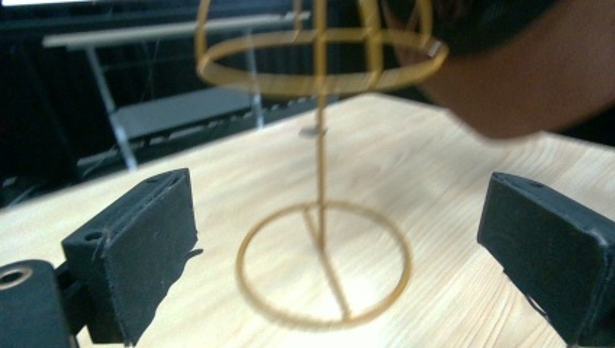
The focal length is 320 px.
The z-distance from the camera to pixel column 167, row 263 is 80 millimeters.
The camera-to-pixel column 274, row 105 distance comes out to 2548 millimeters.
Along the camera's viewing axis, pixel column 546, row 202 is 72 millimeters out.
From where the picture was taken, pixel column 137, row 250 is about 68 millimeters away.
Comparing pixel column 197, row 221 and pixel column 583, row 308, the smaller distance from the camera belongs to pixel column 583, row 308.
